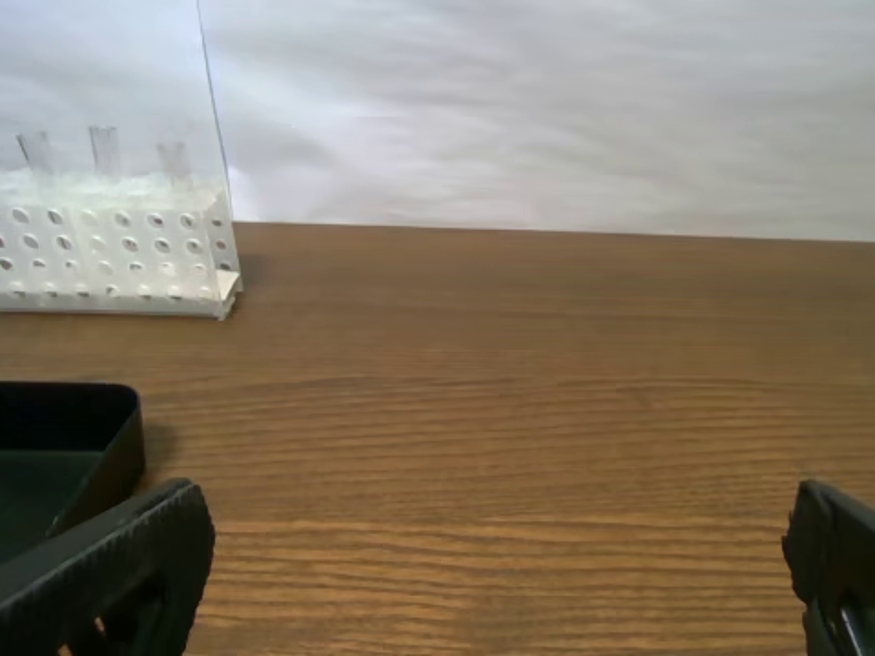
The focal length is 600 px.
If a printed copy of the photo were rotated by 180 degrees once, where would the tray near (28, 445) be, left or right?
right

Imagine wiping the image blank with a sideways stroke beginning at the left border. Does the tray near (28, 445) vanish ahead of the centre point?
yes

